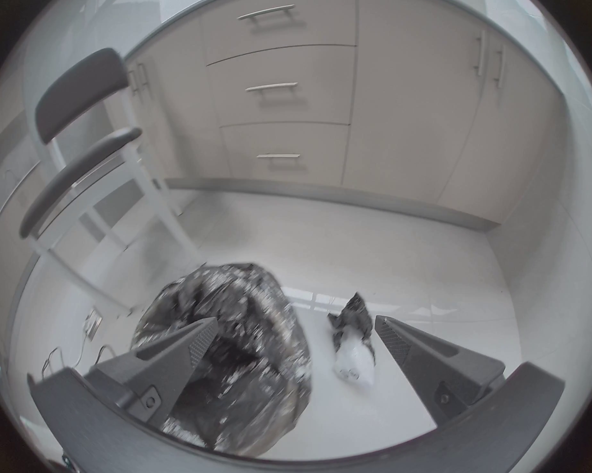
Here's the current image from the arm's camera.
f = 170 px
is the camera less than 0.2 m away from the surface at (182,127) no
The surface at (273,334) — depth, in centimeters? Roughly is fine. roughly 17 cm
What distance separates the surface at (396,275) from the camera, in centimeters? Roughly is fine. roughly 47 cm
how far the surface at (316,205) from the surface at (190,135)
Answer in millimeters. roughly 617 mm
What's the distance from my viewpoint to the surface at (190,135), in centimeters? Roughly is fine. roughly 55 cm
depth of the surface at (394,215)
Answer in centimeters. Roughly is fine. roughly 65 cm
